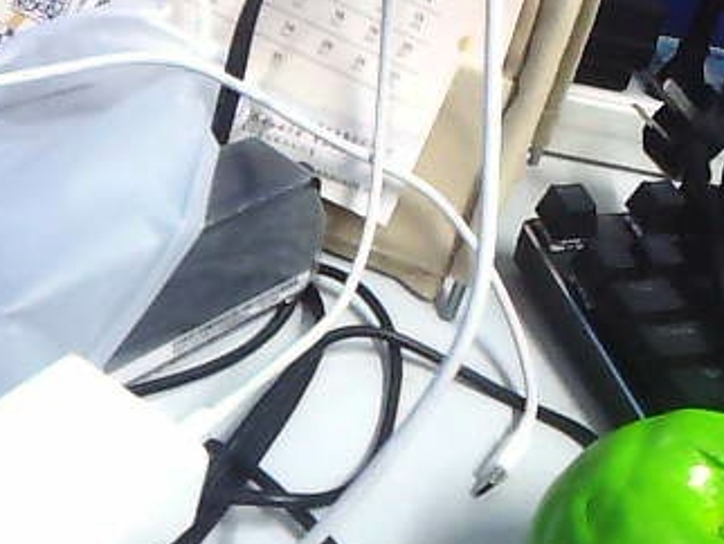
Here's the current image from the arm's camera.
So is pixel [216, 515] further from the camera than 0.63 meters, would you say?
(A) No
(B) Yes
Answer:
A
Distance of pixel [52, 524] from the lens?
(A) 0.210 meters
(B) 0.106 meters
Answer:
A
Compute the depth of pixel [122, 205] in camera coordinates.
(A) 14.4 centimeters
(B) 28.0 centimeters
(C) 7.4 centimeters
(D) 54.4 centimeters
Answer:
B
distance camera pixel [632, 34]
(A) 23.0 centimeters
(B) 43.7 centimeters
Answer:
B
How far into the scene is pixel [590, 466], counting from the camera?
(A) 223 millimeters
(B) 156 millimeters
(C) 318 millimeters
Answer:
A
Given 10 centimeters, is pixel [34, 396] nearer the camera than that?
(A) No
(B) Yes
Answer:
A
